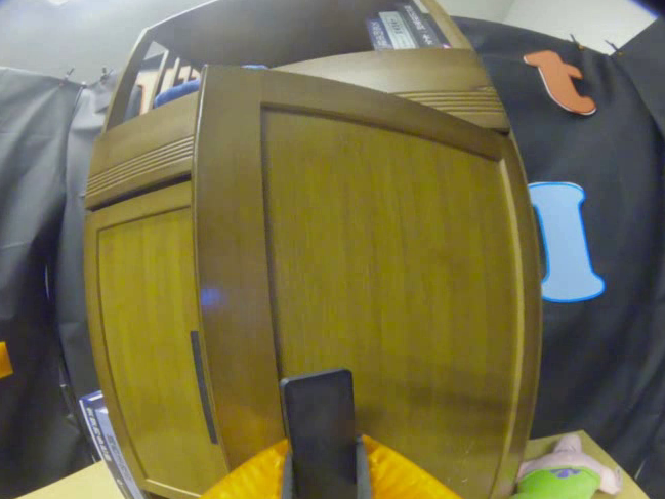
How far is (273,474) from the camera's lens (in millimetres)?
105

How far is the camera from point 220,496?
8.3cm

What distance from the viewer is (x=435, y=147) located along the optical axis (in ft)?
0.712

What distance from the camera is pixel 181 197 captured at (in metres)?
0.284

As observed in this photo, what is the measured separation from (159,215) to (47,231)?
0.572 metres

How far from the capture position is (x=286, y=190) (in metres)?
0.179

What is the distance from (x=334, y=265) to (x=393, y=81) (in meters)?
0.204

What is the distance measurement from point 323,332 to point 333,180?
9.9 centimetres

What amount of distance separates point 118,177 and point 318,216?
11.06 inches

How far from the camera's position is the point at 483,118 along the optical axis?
0.233m

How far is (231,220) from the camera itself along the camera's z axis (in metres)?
0.163

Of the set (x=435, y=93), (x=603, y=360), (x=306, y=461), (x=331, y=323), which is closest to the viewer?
(x=306, y=461)

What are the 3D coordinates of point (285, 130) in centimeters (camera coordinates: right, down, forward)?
(-2.7, -8.1, 18.3)

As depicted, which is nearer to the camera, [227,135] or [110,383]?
[227,135]

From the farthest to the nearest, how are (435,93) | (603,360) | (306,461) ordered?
(603,360), (435,93), (306,461)

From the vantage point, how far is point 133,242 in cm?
29.8

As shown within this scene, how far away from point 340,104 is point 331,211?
0.276ft

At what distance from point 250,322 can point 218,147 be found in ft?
0.355

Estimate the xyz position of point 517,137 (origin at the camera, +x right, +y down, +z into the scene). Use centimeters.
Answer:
(38.6, -28.7, 58.4)

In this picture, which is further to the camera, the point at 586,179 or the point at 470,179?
the point at 586,179

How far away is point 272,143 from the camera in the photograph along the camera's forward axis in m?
0.179

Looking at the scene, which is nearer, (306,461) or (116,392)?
(306,461)

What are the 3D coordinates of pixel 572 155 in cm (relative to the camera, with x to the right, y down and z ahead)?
(50.6, -25.8, 54.3)
